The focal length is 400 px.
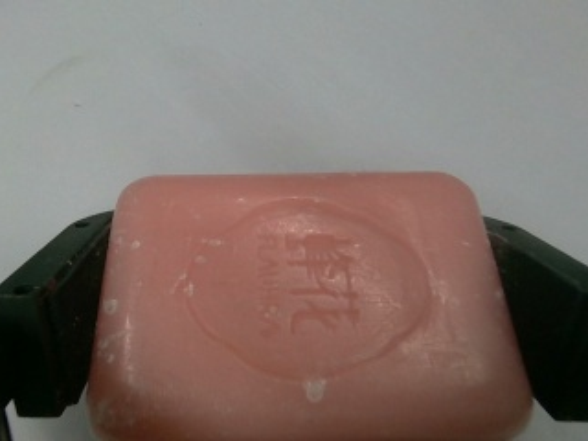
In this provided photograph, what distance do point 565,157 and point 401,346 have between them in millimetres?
99

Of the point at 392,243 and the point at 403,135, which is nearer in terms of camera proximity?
the point at 392,243

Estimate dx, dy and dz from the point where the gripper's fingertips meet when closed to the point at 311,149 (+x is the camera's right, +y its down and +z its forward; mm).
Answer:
(7, -28, 10)

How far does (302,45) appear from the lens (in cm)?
14.3

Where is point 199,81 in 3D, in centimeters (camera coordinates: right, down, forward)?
(-3.2, -4.7, 13.2)

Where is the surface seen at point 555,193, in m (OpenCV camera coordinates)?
(0.075, -0.008, 0.123)

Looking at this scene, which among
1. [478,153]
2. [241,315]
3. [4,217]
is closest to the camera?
[241,315]

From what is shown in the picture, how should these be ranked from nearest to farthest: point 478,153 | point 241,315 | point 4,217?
point 241,315
point 4,217
point 478,153

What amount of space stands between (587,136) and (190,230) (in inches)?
5.08

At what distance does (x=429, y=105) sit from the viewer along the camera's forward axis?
0.440 ft

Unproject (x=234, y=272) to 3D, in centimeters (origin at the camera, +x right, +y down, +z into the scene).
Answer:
(-1.1, 0.9, 7.0)

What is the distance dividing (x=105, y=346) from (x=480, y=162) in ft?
0.372

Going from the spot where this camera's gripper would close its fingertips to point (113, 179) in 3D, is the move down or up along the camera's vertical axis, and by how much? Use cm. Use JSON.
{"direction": "up", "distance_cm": 1.9}

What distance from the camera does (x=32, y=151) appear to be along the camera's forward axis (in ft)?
0.376

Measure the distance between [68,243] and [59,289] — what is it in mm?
14

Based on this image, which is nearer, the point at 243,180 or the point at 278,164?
the point at 243,180

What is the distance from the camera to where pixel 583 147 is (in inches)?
5.18

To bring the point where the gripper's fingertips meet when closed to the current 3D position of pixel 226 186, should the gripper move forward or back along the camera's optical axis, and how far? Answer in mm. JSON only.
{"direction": "back", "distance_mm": 34}

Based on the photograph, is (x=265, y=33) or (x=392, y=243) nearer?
(x=392, y=243)

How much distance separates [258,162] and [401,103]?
52 mm

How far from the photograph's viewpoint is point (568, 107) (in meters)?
0.139

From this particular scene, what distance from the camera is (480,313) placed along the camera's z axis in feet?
0.234

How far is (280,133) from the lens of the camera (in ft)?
0.409

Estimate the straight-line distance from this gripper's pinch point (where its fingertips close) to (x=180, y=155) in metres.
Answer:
0.042

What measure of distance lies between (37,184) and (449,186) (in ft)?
0.359

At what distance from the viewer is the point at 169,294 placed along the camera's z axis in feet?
0.221

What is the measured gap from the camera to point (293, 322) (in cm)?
6.6
